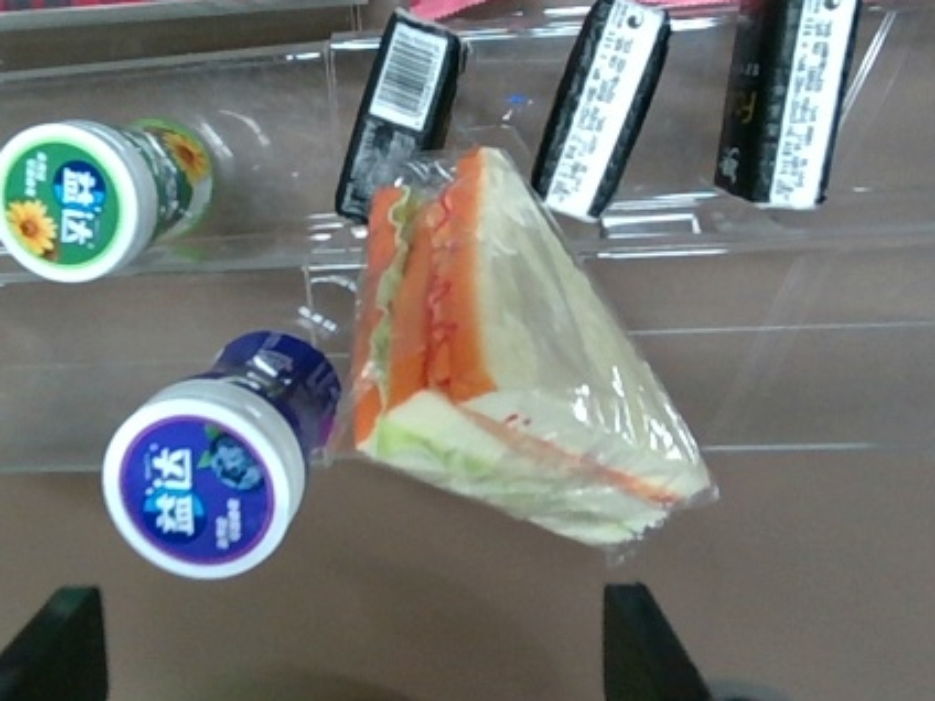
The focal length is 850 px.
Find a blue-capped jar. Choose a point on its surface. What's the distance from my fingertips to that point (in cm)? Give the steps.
Where the fingertips would meet: pixel (362, 592), depth ≈ 15.5 cm
Blue-capped jar: pixel (208, 464), depth ≈ 23.2 cm
Ahead = object depth − fingertip depth = 23.2 − 15.5 = 7.7 cm
Right of the fingertips ≈ -4.7 cm
Down from the fingertips ≈ -0.9 cm
Straight-line distance = √(ahead² + right² + down²) = √(7.7² + (-4.7)² + (-0.9)²) = 9.1 cm
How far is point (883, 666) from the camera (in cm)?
46.4
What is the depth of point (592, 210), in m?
0.294
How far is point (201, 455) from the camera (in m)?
0.232
